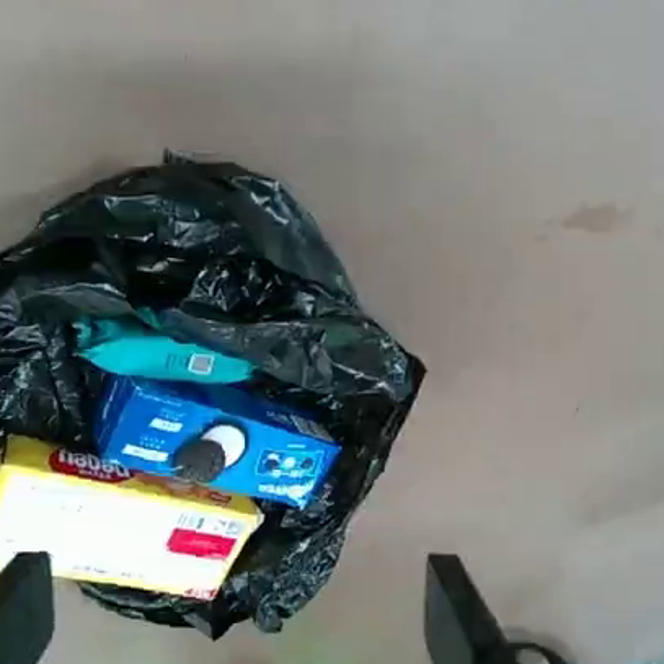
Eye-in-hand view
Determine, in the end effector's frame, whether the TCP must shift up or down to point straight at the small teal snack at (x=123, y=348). Up
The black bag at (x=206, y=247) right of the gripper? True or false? False
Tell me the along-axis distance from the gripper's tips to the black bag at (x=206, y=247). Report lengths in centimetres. 21.8 centimetres
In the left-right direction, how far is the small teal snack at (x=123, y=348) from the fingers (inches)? Left by 3.7 inches
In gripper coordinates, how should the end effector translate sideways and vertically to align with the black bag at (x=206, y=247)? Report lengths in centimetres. Left by 3.6 centimetres / up by 8.7 centimetres
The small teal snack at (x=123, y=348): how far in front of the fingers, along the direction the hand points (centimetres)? 25.0 centimetres
